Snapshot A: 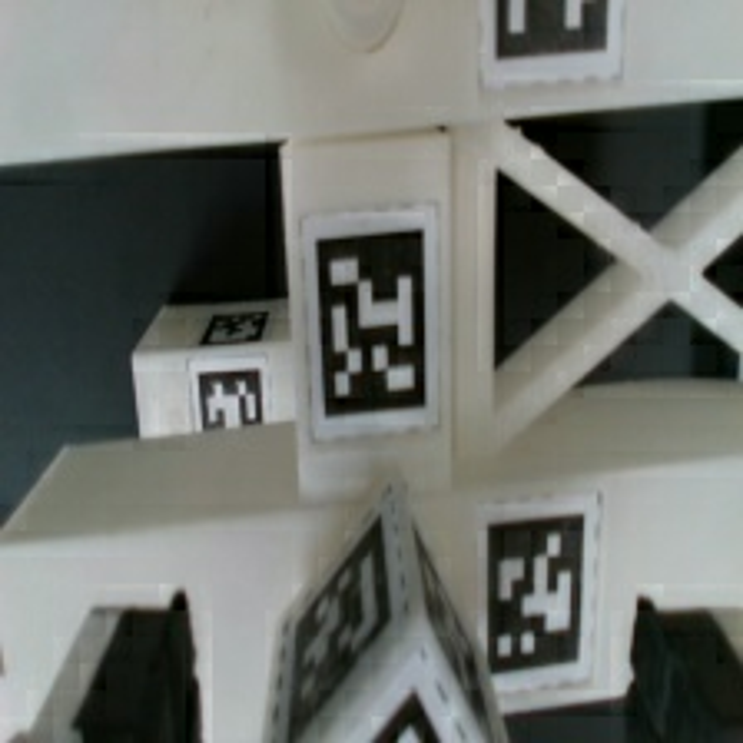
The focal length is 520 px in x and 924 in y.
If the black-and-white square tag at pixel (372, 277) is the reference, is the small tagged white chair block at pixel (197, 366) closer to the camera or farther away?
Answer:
farther
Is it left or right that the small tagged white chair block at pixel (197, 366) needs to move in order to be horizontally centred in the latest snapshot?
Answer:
right
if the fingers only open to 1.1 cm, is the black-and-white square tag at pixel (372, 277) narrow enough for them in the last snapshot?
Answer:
No.
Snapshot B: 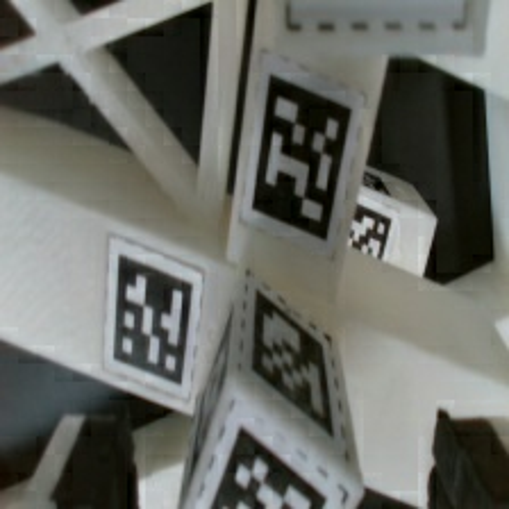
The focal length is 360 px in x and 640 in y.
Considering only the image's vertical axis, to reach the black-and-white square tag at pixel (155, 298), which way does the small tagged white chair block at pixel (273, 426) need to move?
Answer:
up
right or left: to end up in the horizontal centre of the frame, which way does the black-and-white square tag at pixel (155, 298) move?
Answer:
right
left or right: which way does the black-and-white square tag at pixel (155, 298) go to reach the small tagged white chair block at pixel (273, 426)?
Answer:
right
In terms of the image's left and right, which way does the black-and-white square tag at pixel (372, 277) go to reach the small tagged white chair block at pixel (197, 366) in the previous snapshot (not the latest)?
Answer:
left
